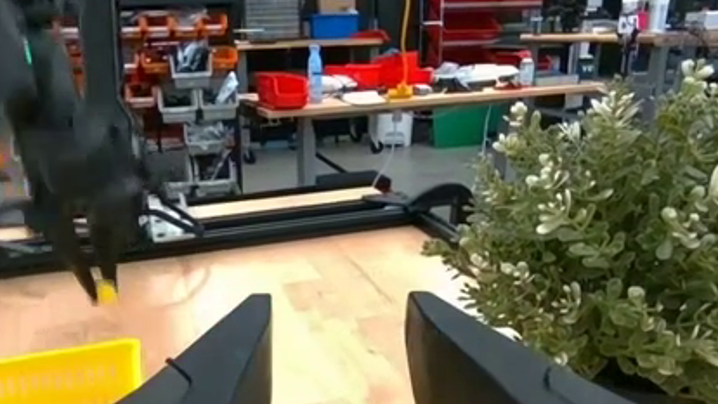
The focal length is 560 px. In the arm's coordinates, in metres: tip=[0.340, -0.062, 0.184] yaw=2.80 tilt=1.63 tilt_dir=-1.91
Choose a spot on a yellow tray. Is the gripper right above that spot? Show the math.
Yellow tray: pixel (44, 390)
Spot straight below the gripper: below the image
Error right in the image ≈ -0.174 m
Error up in the image ≈ 0.212 m
Image right, in the arm's axes = (cos(yaw), sin(yaw)) = (cos(2.80), sin(2.80)) = (-0.942, 0.335)
Image up, in the arm's axes = (-sin(yaw), cos(yaw)) = (-0.335, -0.942)
Move = error right · image right + error up · image up = -0.174 · (-0.942, 0.335) + 0.212 · (-0.335, -0.942) = (0.093, -0.258) m
Goal = tip + move = (0.340, -0.062) + (0.093, -0.258) = (0.433, -0.320) m
Length of the move = √(0.093² + (-0.258)²) = 0.274 m
Lined up (within 0.02 m)? 0.274 ≥ 0.02, so no
